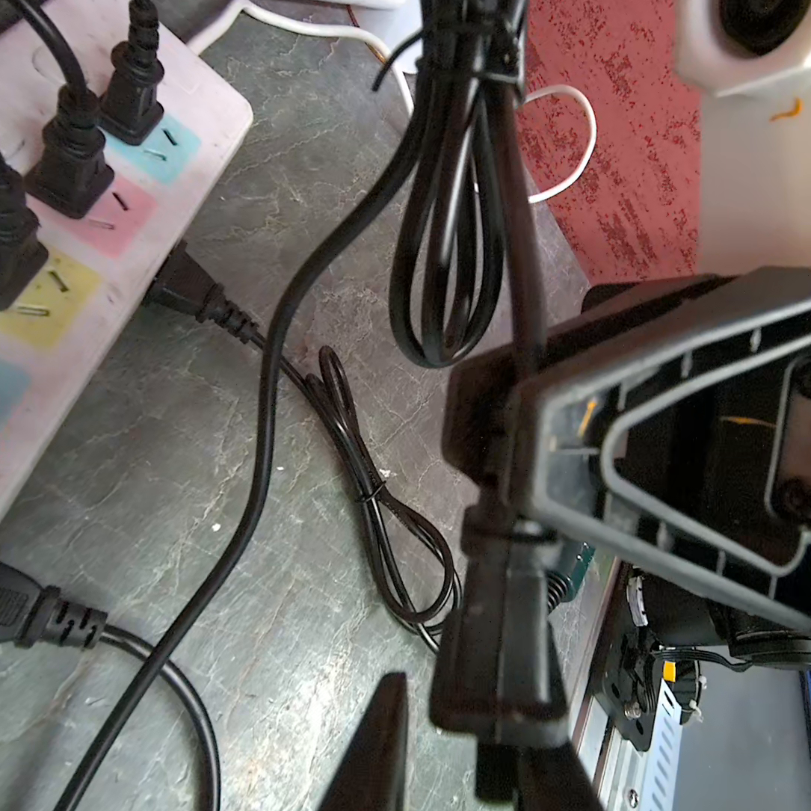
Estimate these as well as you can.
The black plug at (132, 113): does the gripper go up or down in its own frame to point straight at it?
up
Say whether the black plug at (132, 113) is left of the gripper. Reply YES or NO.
YES
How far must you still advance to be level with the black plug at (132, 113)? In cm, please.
roughly 16.0 cm
